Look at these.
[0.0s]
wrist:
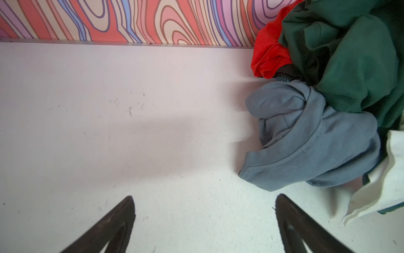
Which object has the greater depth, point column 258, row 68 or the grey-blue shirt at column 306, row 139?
point column 258, row 68
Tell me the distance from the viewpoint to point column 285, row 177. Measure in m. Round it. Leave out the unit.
0.23
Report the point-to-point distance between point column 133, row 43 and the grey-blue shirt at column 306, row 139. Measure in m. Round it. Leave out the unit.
0.48
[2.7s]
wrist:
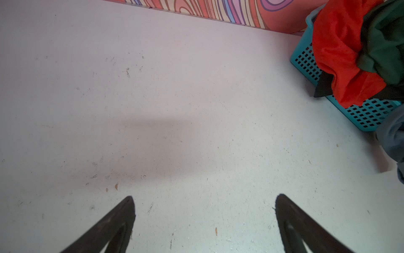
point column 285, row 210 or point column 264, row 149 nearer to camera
point column 285, row 210
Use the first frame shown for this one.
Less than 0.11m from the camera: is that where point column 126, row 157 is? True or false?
False.
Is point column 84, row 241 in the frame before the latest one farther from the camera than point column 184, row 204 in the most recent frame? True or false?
False.
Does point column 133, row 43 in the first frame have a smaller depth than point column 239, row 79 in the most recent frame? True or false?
False.
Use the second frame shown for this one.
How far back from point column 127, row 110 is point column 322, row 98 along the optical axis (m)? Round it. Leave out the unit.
0.15
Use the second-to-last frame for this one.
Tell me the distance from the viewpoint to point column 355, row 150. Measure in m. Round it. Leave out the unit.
0.20
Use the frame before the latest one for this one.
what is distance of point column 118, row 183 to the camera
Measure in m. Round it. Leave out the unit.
0.24
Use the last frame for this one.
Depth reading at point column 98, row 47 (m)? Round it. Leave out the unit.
0.29
